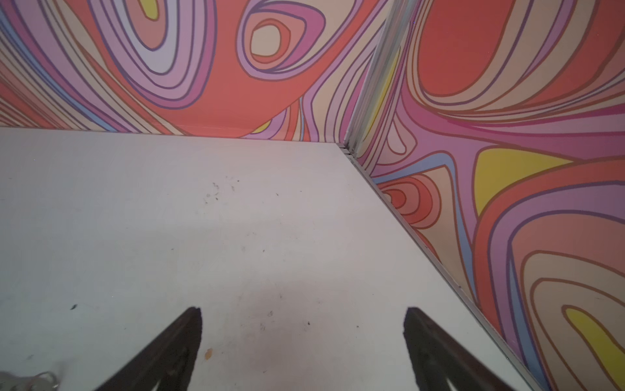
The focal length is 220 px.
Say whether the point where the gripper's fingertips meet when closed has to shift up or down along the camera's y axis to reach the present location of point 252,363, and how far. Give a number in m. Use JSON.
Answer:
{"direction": "down", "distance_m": 0.091}

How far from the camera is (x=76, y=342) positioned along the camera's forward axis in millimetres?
182

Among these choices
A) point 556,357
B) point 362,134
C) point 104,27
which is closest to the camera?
point 556,357

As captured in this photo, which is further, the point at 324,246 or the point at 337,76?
the point at 337,76

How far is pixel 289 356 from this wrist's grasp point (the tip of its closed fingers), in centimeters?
14.6

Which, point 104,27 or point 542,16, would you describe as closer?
point 542,16

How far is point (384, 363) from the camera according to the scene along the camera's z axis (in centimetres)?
21.9

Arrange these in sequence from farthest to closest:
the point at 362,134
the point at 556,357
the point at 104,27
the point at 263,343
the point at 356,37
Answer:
the point at 362,134 > the point at 356,37 > the point at 104,27 > the point at 556,357 > the point at 263,343

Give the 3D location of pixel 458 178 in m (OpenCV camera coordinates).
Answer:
(0.265, -0.026, 0.364)

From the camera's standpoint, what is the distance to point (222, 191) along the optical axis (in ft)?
1.160

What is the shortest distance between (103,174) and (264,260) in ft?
0.907

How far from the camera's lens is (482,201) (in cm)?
33.2

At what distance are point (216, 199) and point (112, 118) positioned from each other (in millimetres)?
295

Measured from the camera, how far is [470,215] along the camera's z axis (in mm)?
350

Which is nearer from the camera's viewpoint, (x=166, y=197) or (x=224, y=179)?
(x=166, y=197)

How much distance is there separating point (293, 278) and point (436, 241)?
0.298 meters

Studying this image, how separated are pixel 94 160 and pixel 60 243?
0.513 feet

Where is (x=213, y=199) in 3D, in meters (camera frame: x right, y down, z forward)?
(-0.133, 0.007, 0.337)

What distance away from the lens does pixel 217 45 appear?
410mm

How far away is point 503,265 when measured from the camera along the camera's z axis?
311 mm

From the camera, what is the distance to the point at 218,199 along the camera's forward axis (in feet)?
1.112

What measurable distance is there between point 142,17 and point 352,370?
1.815 feet

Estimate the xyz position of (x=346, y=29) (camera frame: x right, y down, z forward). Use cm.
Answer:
(9.7, -32.5, 45.6)

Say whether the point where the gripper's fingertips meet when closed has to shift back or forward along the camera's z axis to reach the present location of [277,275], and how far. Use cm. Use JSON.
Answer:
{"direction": "forward", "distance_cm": 17.1}

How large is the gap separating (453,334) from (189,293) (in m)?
0.303

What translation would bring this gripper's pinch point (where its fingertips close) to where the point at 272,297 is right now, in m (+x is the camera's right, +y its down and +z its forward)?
(-0.029, 0.057, 0.150)

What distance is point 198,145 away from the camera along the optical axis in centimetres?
43.6
